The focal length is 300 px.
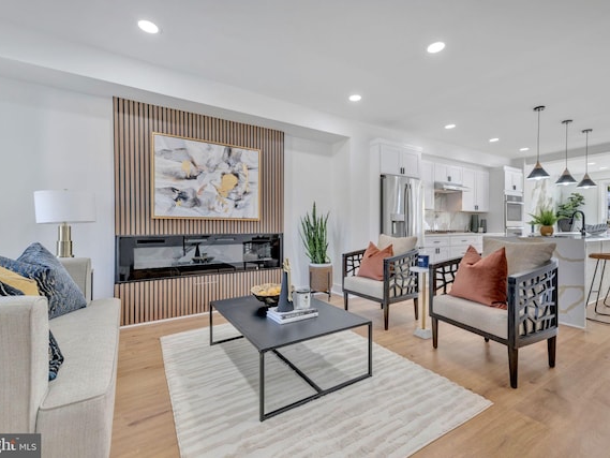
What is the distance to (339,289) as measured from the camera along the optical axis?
447cm

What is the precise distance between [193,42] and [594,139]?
21.5 ft

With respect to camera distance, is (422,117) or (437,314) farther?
(422,117)

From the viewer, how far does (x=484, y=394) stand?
1.85m

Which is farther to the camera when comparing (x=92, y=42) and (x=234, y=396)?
(x=92, y=42)

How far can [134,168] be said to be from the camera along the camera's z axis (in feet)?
10.4

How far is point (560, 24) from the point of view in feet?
7.36

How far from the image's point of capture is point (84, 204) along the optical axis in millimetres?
2526

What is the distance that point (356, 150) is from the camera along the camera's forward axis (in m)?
4.44

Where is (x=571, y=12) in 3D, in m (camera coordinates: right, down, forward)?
(1.91, -1.55, 2.11)

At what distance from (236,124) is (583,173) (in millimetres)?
9020

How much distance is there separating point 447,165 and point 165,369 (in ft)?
18.5

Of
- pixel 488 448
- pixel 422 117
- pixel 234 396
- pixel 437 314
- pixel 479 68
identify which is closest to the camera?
pixel 488 448

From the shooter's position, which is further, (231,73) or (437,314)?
(231,73)

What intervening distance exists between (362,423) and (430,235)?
416cm

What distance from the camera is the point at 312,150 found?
4.53 metres

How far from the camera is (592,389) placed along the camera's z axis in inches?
74.0

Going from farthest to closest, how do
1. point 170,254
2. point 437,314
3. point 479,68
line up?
point 170,254, point 479,68, point 437,314

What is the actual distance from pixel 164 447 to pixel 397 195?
13.2ft

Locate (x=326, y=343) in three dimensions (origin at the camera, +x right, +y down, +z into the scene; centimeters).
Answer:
(19, 99, 259)

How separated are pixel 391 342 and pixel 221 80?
315 cm

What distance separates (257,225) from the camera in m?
3.95

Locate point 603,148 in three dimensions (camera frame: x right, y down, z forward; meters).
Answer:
(5.49, -1.48, 5.43)
